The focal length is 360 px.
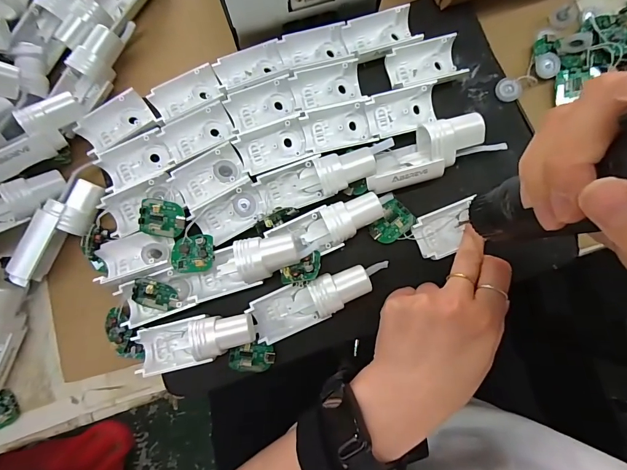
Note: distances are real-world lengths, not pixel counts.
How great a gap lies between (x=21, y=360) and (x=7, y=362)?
15 millimetres

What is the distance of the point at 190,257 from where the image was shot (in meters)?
0.27

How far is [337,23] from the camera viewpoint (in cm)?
28.8

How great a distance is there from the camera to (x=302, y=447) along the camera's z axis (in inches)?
9.84

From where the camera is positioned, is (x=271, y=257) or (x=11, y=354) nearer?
(x=271, y=257)

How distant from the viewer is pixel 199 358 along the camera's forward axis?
251mm

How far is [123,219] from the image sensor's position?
11.27 inches

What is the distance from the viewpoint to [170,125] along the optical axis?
0.28 meters

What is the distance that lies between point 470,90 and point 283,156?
6.59 inches

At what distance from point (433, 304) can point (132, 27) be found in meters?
0.33

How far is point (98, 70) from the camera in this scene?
0.28 m

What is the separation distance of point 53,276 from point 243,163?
189mm

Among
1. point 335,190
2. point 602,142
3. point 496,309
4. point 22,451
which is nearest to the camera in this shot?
point 602,142

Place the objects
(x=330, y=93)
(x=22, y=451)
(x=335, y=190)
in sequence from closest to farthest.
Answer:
(x=335, y=190)
(x=330, y=93)
(x=22, y=451)

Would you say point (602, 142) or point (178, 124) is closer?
point (602, 142)

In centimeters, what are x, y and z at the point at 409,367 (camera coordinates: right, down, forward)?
(6.1, 8.3, 23.4)

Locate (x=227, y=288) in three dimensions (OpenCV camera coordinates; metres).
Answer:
(-0.068, 0.042, 0.282)

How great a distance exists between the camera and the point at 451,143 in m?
0.26

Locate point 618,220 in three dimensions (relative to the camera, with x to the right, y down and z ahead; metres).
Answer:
(0.093, -0.005, 0.113)

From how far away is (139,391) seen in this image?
30.0cm

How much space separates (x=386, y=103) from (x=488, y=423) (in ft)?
0.95

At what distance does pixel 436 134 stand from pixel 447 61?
0.09 metres

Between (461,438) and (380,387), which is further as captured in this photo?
(461,438)
